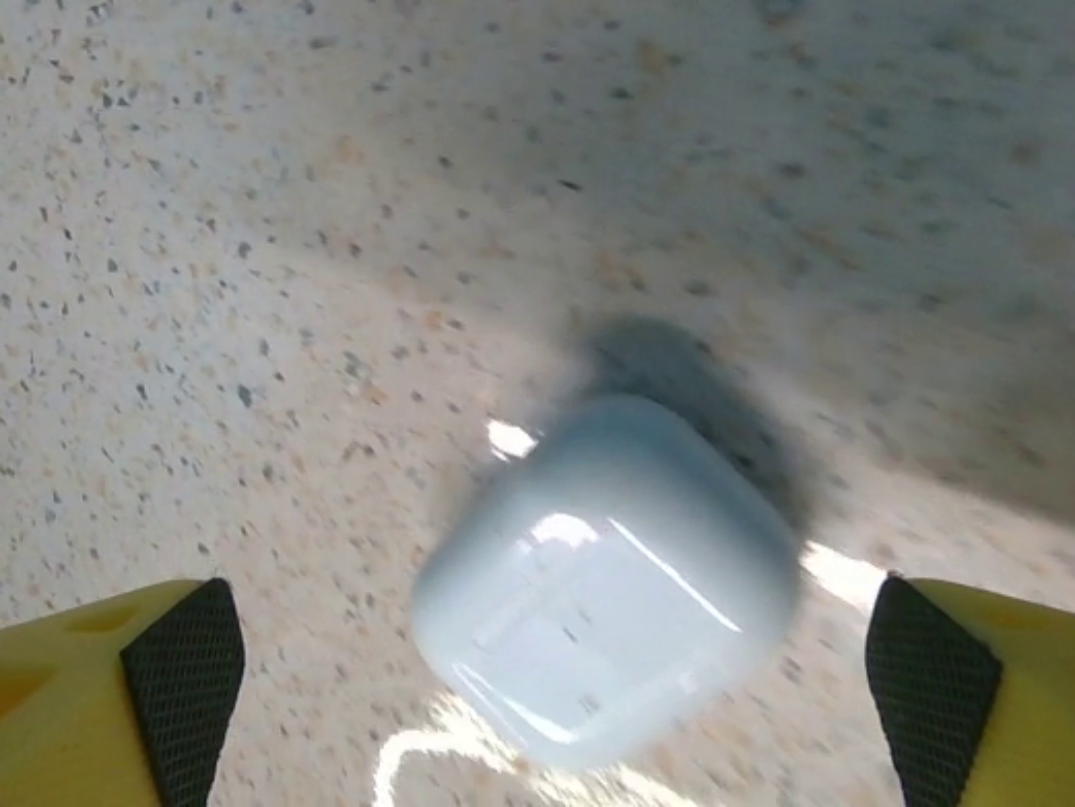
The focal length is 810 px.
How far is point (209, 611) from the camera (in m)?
0.086
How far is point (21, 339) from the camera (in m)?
0.177
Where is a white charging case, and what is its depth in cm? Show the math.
Location: (615, 580)
Opposite edges: (497, 482), (711, 697)
Size in pixels = sqrt((711 - 497)**2 + (697 - 482)**2) = 303 px
True size ~ 4.2 cm
Distance from the camera = focal length * true size / size in pixels = 810 * 4.2 / 303 = 11.2 cm
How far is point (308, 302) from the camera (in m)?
0.144
